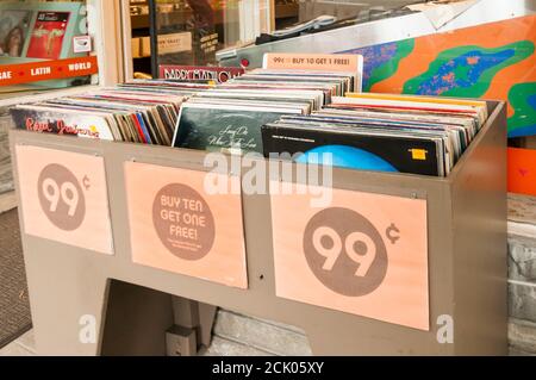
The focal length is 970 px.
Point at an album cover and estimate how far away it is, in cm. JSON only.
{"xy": [353, 148], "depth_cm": 179.9}
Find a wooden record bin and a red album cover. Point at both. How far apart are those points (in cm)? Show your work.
Wooden record bin: pixel (261, 251), depth ≈ 191.5 cm
Red album cover: pixel (48, 35), depth ≈ 484.0 cm
Offset in the image plane ≈ 141.2 cm
Depth offset = 484.0 - 191.5 = 292.5 cm
Distance = sqrt(offset in the image plane^2 + depth offset^2) = sqrt(141.2^2 + 292.5^2) = 324.8 cm
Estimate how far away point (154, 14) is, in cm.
510.9
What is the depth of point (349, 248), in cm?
179.9
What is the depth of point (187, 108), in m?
2.043
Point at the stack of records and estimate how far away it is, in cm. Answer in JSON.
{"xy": [381, 134], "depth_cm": 178.4}
